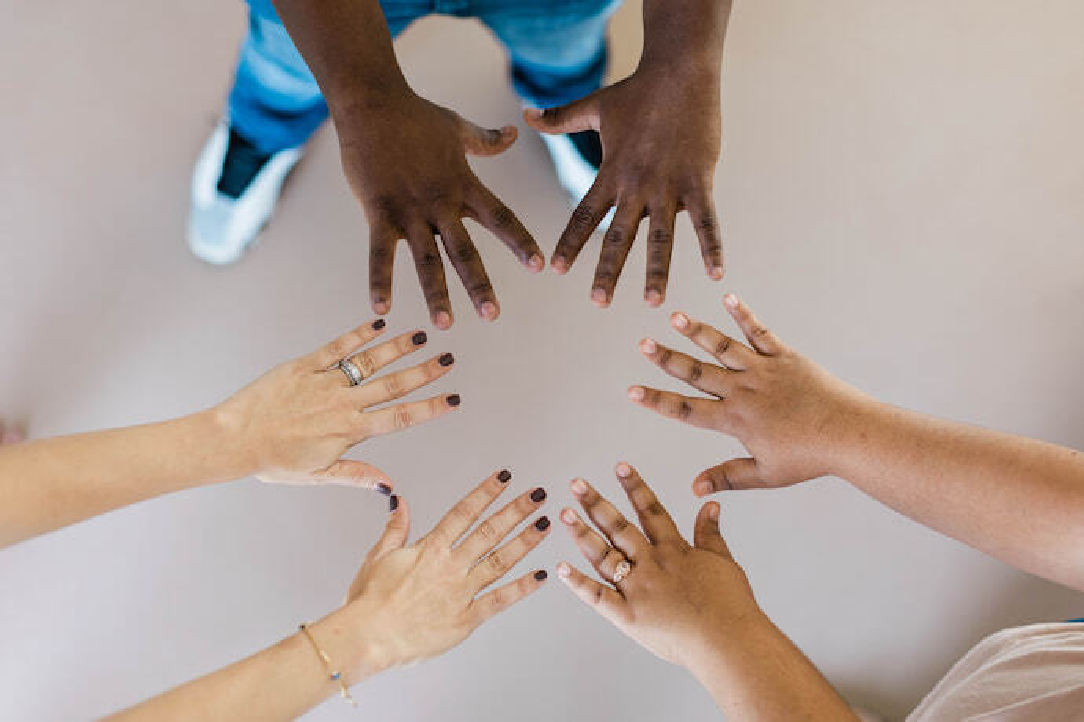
Q: I'm curious how long the gold bracelet is. Answer in a sentence.
A: That's around 8.8 centimeters.
Q: Edge to edge, how wide is the sneaker located at x=233, y=195? Tell me briefly.
A: Looks like 10.2 centimeters.
Q: Distance of the sneaker located at x=233, y=195 relative to the gold bracelet located at x=329, y=666? Tell me briefly.
A: Best guess: 58.0 centimeters.
Q: Depth estimate for the gold bracelet, please. Tell me briefly.
A: 93.0 centimeters from the camera.
